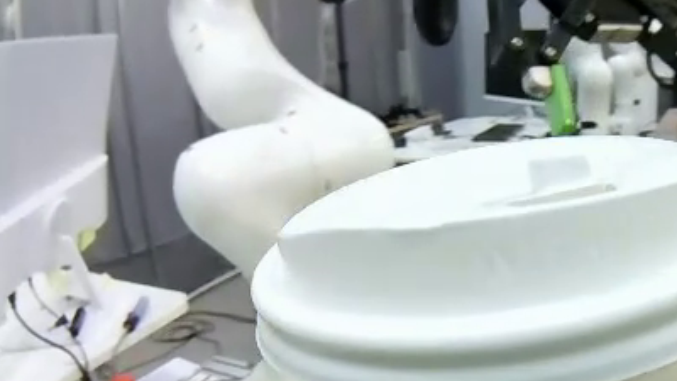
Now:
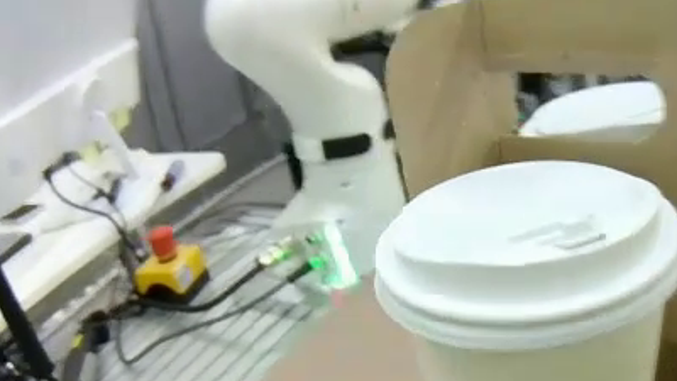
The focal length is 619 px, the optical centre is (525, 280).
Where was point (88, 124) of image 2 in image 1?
[54, 249]
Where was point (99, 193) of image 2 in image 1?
[61, 322]
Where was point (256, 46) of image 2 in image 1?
[229, 223]
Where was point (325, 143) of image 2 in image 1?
hidden
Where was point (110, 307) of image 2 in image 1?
out of view
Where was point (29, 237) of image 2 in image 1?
out of view
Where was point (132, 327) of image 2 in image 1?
out of view
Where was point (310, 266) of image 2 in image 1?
out of view
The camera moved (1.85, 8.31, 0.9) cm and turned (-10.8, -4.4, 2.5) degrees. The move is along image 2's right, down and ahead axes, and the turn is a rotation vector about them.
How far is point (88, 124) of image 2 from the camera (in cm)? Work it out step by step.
Same point in image 1: (54, 249)
Lens distortion: too large to triangulate
Depth ≈ 77.6 cm
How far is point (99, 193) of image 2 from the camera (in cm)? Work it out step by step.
Same point in image 1: (61, 322)
Lens distortion: too large to triangulate
Depth ≈ 82.9 cm
